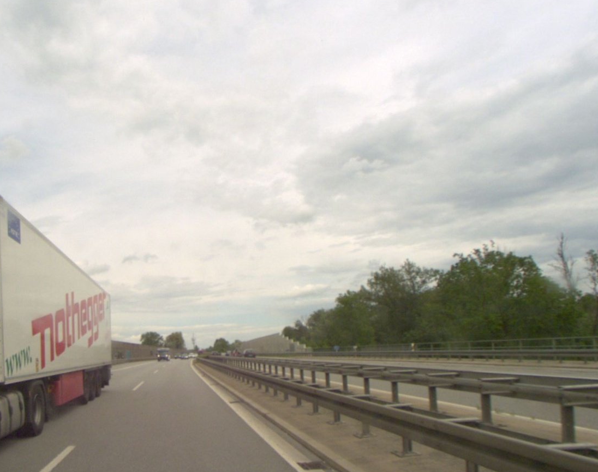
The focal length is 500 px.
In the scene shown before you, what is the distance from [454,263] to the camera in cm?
6404

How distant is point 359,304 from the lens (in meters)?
81.5

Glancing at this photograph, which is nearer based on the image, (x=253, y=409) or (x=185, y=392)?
(x=253, y=409)

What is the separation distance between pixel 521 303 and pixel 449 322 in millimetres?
24055

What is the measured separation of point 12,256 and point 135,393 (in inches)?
469

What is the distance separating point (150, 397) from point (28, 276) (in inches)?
384

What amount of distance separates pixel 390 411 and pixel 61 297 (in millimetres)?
7399

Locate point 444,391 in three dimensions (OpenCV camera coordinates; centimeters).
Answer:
(199, 224, 754)

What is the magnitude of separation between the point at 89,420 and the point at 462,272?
5835 cm

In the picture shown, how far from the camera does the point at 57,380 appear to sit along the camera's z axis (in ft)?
32.9

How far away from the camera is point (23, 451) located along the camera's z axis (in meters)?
7.07

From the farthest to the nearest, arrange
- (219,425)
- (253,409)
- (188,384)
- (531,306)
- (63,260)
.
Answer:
(531,306), (188,384), (253,409), (63,260), (219,425)

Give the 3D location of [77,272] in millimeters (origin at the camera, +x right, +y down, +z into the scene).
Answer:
(-6018, 828, 12675)

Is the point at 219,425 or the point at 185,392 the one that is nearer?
the point at 219,425

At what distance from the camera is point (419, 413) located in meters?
9.10

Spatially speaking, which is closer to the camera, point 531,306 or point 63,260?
point 63,260

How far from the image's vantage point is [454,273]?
64223 millimetres

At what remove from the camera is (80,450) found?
724cm

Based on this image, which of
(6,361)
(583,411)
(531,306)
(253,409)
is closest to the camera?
(583,411)

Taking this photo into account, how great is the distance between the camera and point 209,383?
879 inches

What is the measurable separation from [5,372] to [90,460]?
74.1 inches

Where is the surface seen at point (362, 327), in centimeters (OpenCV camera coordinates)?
(871, 1400, 7913)

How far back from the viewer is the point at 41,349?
8.41 meters
